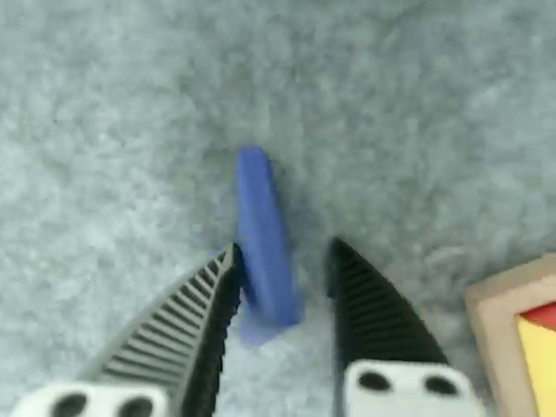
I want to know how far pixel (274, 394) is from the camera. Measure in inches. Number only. 6.4
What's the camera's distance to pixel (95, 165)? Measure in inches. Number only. 5.2
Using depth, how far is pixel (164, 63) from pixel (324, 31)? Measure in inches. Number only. 2.0
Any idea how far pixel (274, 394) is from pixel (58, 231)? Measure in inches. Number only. 4.1
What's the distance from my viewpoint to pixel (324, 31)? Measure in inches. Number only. 4.7
